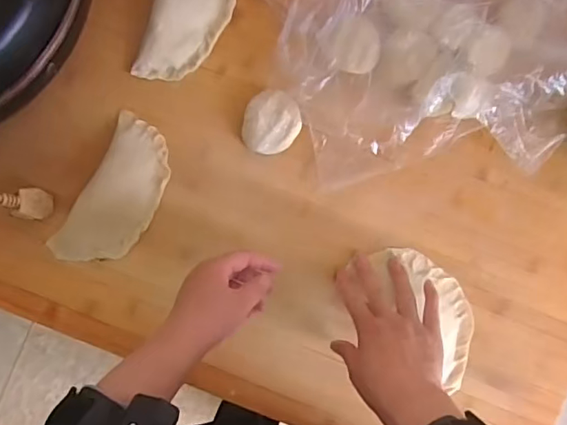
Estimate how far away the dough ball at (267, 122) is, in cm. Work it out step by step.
Edge pixels: (271, 89), (271, 155)
Real span: about 7.0 cm
Span in pixels = 155 - 89 = 66 px
Focal length: about 530 px
Distance from the camera = focal length * real span / span in pixels = 530 * 7.0 / 66 = 56.2 cm
